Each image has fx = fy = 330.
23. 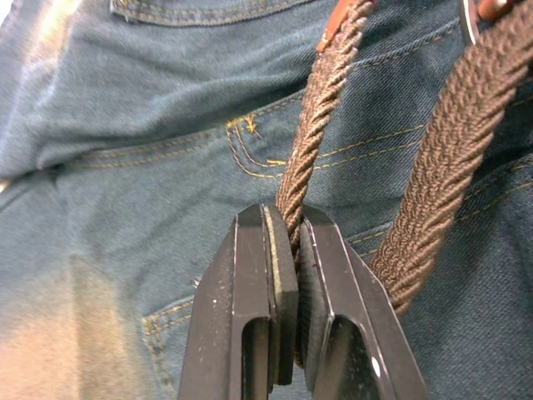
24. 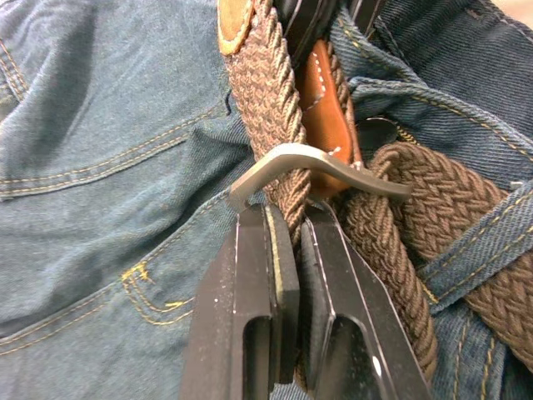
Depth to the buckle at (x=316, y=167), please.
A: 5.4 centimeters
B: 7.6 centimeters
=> B: 7.6 centimeters
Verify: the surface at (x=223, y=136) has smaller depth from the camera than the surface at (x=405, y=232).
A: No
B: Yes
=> A: No
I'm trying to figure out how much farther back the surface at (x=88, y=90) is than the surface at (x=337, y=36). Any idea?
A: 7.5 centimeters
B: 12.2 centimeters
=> B: 12.2 centimeters
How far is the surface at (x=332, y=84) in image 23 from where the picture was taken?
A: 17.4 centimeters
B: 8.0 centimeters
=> B: 8.0 centimeters
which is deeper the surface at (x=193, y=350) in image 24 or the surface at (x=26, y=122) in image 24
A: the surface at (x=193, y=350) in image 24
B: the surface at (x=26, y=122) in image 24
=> B: the surface at (x=26, y=122) in image 24
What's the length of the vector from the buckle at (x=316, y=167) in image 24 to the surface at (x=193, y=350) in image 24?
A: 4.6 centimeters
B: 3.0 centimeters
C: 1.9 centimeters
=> A: 4.6 centimeters
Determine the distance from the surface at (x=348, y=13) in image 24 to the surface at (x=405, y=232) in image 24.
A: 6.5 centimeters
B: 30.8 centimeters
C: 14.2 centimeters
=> A: 6.5 centimeters
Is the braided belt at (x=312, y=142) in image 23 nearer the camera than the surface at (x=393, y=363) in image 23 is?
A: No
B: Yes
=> A: No
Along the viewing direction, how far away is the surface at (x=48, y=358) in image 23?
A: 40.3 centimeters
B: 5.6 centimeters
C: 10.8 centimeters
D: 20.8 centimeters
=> D: 20.8 centimeters
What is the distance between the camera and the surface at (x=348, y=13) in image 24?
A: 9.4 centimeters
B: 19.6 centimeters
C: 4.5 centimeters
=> A: 9.4 centimeters
